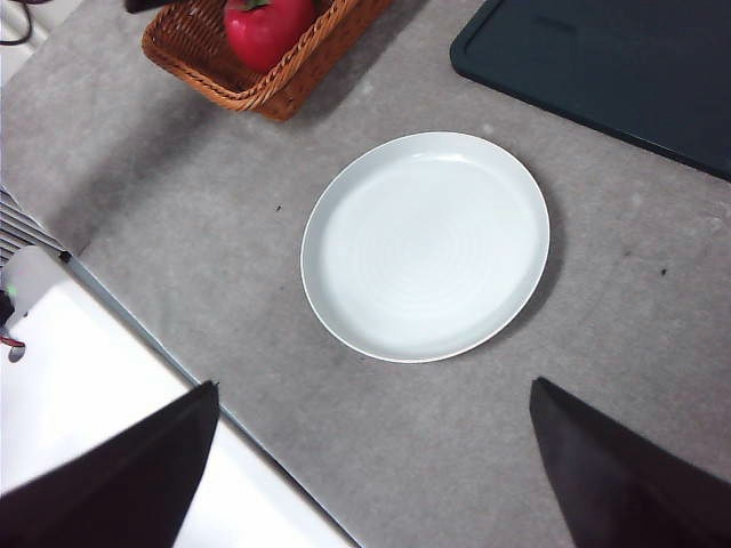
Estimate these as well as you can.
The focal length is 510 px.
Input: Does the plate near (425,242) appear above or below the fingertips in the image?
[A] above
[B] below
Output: A
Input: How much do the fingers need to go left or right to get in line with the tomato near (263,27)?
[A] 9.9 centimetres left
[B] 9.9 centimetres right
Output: A
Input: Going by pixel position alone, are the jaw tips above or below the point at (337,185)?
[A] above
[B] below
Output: B
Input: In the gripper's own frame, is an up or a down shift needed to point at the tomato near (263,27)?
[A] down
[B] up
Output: B
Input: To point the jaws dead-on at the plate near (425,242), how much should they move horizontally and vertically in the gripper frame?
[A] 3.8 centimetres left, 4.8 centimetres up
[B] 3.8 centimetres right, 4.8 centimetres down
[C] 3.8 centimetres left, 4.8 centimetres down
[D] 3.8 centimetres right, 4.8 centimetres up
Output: B
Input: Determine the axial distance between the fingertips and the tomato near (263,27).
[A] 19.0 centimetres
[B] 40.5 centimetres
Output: B
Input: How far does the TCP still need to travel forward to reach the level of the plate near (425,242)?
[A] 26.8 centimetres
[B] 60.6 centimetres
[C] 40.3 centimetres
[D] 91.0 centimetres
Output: A
